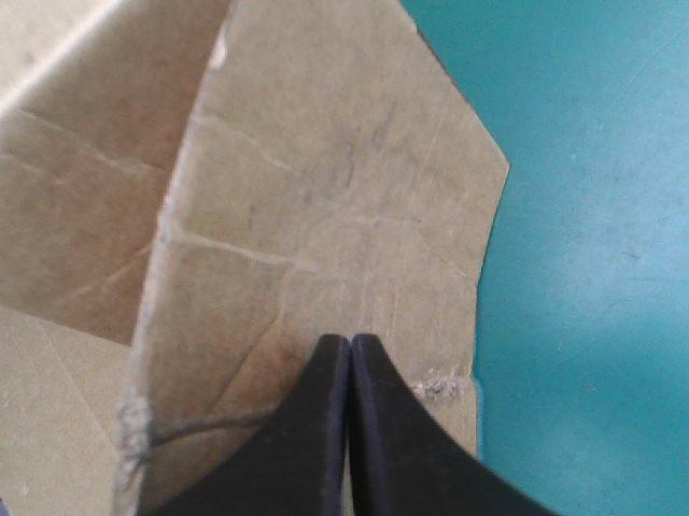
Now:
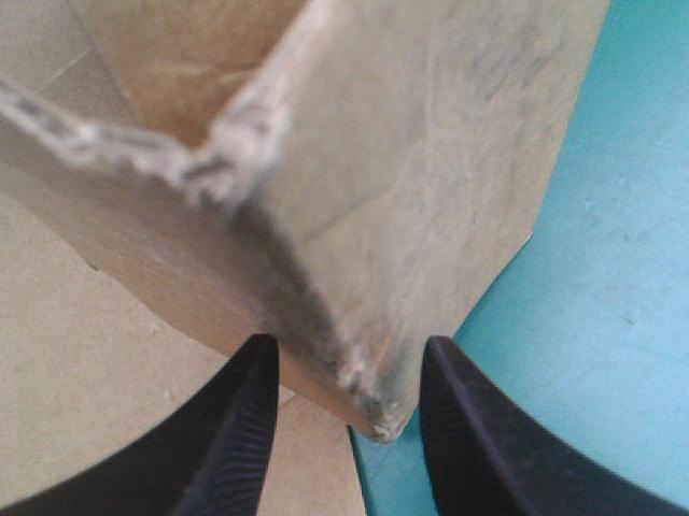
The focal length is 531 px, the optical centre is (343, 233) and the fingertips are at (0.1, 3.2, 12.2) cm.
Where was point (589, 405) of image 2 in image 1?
[616, 340]
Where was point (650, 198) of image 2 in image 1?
[632, 137]
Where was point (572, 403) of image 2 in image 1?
[598, 341]
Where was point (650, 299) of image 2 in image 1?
[650, 231]
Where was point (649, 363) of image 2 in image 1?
[661, 291]
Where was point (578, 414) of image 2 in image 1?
[608, 349]
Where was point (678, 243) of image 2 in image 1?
[666, 173]
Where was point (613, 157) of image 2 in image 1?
[588, 106]
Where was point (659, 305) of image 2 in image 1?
[660, 235]
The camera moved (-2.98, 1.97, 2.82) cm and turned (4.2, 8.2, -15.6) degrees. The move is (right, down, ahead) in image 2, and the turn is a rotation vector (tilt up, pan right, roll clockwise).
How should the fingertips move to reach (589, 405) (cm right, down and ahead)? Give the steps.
Same point in image 1: (616, 340)
Lens distortion: small
Corrected for the turn = (616, 340) rotated by (-4.2, -8.2, 15.6) degrees = (490, 431)
Disparity in x = 490 - 589 = -99 px
Pixels from centre = 490 - 343 = 147 px
Depth = (focal length × move right - pixels from centre × move ahead) / disparity = (531 × (-2.98) - 147 × 2.82) / (-99) = (-1582.38 - 414.54) / (-99) = -1996.92 / (-99) = 20.2 cm
Right of the camera = (x - centre x) × depth / focal length = (589 - 343) × 20.2 / 531 = 9.4 cm
Down from the camera = (y - centre y) × depth / focal length = (405 - 233) × 20.2 / 531 = 6.5 cm
From the fingertips = (right, down, depth) - fingertips = (9.4, 6.5, 20.2) - (0.1, 3.2, 12.2) = (9.3, 3.3, 8.0) cm
Between the fingers? no
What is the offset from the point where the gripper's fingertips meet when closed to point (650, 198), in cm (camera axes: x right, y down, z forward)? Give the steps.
Same point in image 1: (632, 137)
Lens distortion: small
Corrected for the turn = (632, 137) rotated by (-4.2, -8.2, 15.6) degrees = (548, 247)
Disparity in x = 548 - 650 = -102 px
Pixels from centre = 548 - 343 = 205 px
Depth = (focal length × move right - pixels from centre × move ahead) / disparity = (531 × (-2.98) - 205 × 2.82) / (-102) = (-1582.38 - 578.1) / (-102) = -2160.48 / (-102) = 21.2 cm
Right of the camera ≈ 12.1 cm
Down from the camera ≈ -1.4 cm
From the fingertips = (right, down, depth) - fingertips = (12.1, -1.4, 21.2) - (0.1, 3.2, 12.2) = (12.0, -4.6, 9.0) cm
Between the fingers? no
